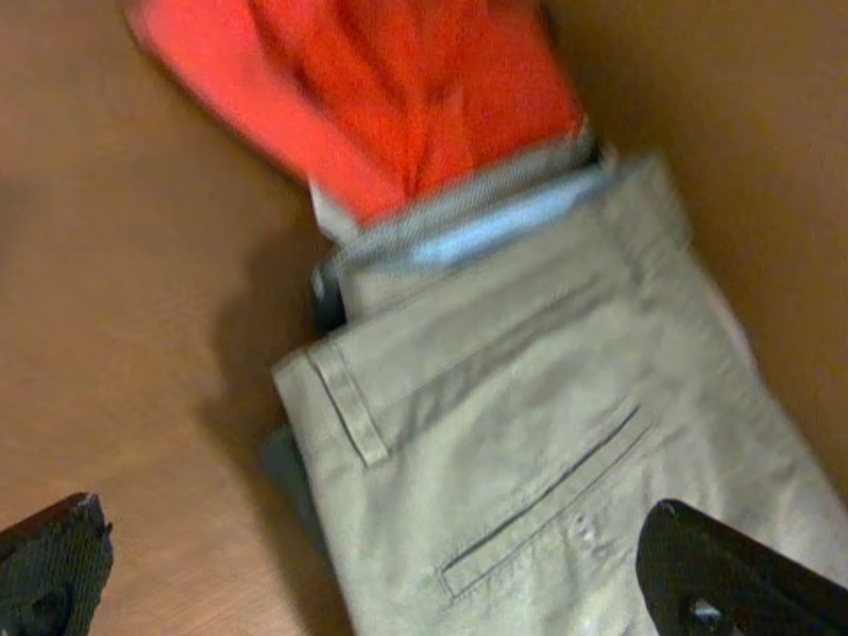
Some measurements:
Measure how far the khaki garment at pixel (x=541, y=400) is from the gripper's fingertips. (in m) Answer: 0.196 metres
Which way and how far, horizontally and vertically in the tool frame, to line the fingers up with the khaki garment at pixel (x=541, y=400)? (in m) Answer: right: 0.079 metres and down: 0.079 metres
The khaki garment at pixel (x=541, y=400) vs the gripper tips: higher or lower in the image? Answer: higher
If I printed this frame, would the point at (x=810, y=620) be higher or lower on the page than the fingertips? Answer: lower
